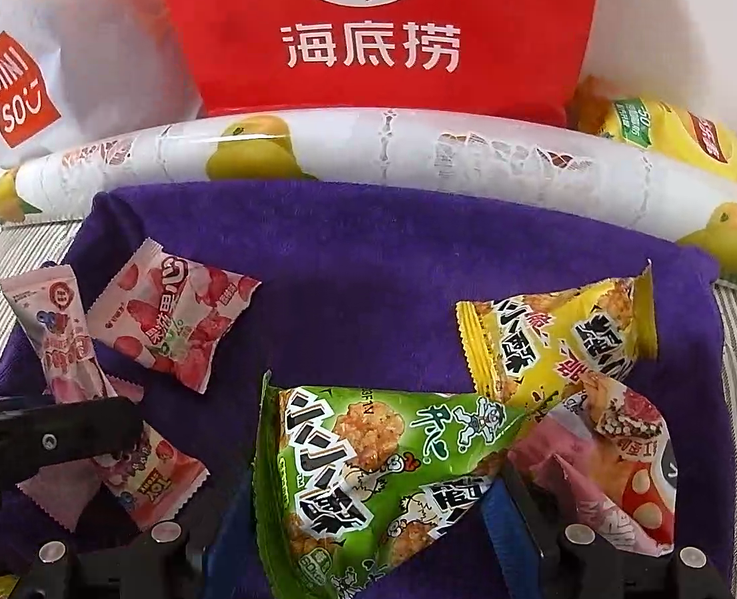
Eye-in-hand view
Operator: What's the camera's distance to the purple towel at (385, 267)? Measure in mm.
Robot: 198
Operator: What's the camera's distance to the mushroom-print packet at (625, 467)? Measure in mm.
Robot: 92
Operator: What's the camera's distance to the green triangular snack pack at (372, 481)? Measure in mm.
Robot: 86
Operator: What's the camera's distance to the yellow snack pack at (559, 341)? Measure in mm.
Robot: 129
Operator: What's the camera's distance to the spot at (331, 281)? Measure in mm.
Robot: 198
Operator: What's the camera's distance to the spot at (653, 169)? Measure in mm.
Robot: 155
